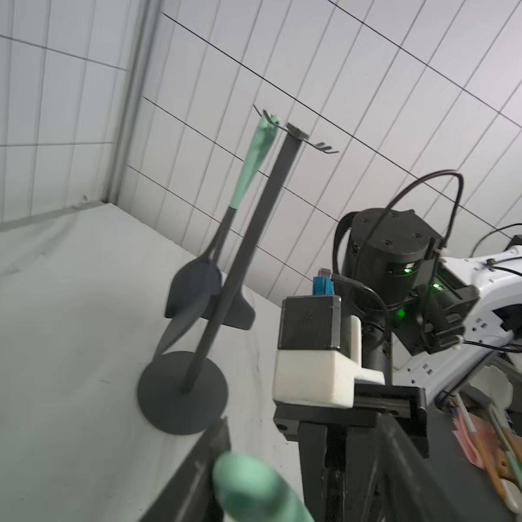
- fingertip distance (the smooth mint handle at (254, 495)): 2.3 centimeters.
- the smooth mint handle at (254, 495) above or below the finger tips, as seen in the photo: Below.
